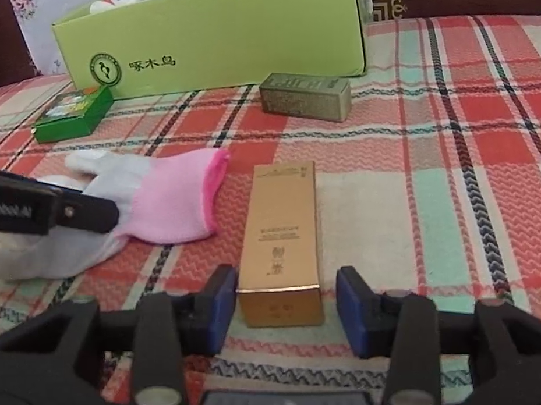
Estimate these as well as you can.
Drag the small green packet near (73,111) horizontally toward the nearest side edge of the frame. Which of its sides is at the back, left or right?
Right

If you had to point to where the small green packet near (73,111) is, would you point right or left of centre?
Left

